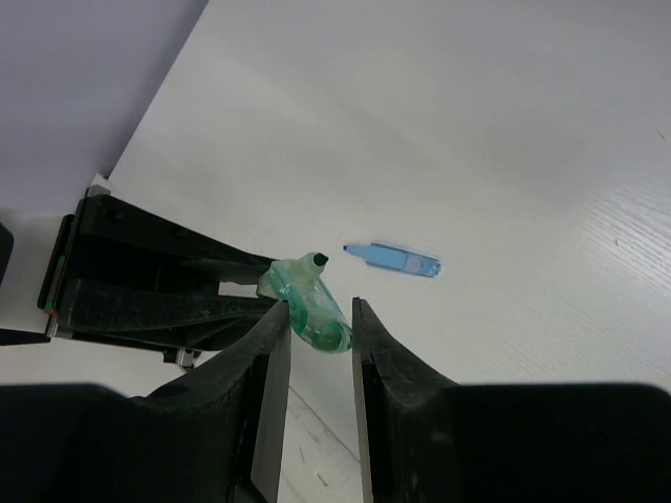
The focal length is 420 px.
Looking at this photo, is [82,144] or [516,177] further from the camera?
[82,144]

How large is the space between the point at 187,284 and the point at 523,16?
440mm

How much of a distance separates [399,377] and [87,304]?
16.9cm

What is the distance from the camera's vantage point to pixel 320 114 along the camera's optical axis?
21.02 inches

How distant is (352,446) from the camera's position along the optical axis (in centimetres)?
47.7

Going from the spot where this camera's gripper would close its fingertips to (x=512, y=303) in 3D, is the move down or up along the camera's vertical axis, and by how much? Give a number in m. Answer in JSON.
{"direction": "down", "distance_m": 0.030}

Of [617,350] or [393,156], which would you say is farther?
[393,156]

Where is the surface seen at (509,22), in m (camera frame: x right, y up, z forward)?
(0.185, 0.251, 0.443)

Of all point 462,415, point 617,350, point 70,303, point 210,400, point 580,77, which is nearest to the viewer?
point 462,415

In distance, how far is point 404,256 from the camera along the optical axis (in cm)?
46.0

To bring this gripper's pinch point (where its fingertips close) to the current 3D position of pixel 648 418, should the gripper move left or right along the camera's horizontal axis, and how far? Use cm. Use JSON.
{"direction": "right", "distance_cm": 3.0}

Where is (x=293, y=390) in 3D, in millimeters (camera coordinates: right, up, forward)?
(-55, -169, 516)

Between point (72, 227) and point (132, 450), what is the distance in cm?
19.7

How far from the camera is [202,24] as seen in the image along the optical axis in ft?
2.097

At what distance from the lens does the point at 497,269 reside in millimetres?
427

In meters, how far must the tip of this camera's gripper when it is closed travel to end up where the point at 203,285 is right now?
0.135

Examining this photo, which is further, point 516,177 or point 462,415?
point 516,177

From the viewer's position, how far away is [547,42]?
42.5 cm

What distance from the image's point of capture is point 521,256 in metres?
0.418

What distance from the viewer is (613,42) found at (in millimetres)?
399

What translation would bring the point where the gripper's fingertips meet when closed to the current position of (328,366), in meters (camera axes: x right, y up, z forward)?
(-0.005, -0.115, 0.350)

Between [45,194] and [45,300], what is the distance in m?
0.612

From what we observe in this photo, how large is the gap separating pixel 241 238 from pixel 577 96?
0.426 meters

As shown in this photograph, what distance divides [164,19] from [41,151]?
28.3 centimetres

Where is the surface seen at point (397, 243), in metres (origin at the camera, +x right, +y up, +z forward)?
(0.069, 0.013, 0.474)

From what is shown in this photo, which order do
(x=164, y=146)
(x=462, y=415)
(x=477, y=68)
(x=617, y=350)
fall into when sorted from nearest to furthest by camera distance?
(x=462, y=415) → (x=617, y=350) → (x=477, y=68) → (x=164, y=146)

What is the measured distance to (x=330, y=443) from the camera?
1.600 ft
